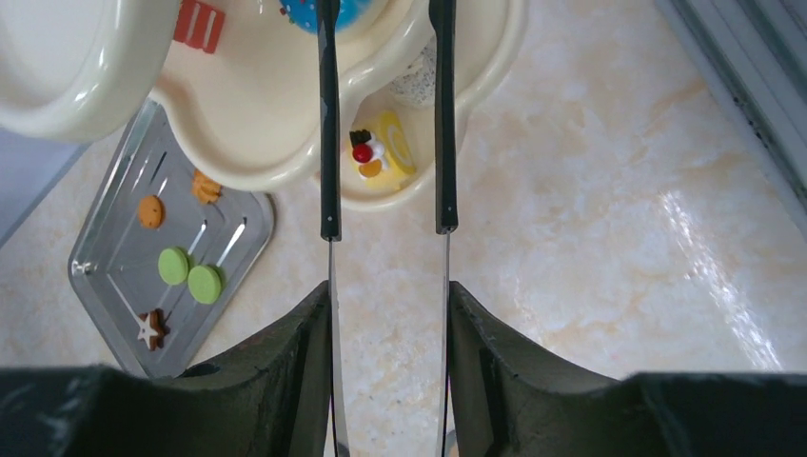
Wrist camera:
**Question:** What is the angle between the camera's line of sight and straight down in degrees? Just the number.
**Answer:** 27

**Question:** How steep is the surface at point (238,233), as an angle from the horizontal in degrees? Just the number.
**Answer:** 1

